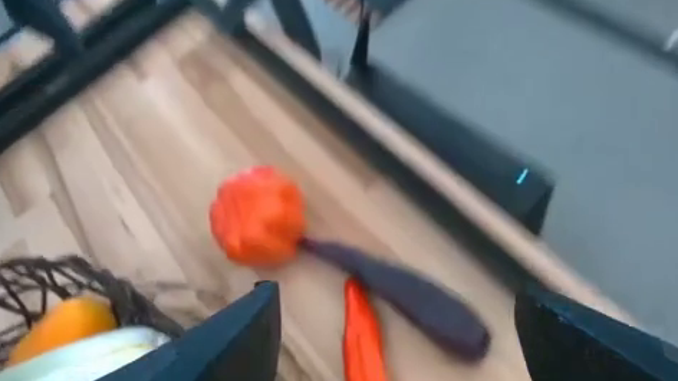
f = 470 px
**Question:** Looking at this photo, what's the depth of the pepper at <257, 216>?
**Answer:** 354 millimetres

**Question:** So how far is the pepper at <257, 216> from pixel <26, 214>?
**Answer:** 305 millimetres

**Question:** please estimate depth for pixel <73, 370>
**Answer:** 259 millimetres

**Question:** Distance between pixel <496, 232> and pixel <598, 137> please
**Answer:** 1148 millimetres

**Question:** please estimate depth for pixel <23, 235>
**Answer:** 488 millimetres

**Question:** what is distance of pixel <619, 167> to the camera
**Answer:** 1232 millimetres

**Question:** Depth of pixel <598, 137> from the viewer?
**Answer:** 1296 millimetres

